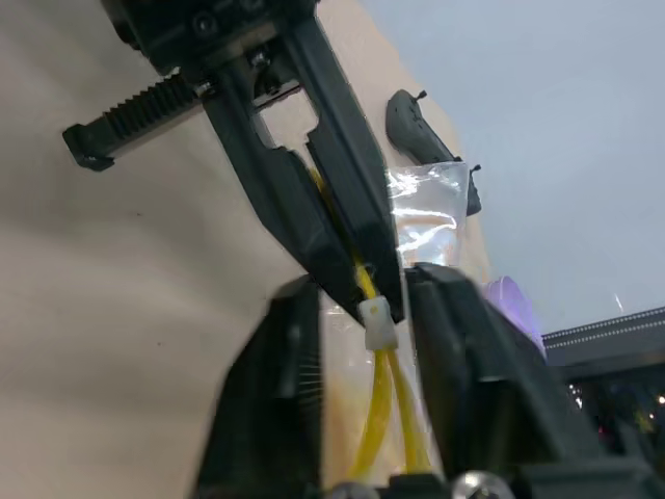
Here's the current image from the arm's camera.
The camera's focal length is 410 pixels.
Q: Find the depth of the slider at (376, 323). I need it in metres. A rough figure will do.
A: Approx. 0.10 m.
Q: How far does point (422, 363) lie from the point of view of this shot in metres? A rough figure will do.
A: Approx. 0.08 m.
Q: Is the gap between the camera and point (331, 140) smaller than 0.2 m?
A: Yes.
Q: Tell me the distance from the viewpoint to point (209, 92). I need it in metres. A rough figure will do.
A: Approx. 0.11 m.
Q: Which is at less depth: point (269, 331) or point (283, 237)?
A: Point (269, 331).
